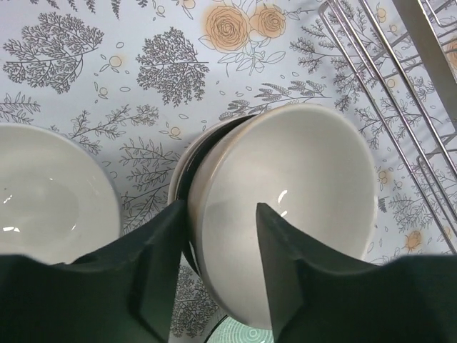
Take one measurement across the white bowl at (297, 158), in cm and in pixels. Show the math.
Actual span: about 11.0 cm
Edges: (199, 268), (364, 143)
Span in pixels = sqrt((364 - 199)^2 + (268 - 143)^2) = 207 px
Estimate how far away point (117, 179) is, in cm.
22.7
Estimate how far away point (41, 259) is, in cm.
21.7
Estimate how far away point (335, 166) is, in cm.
16.8
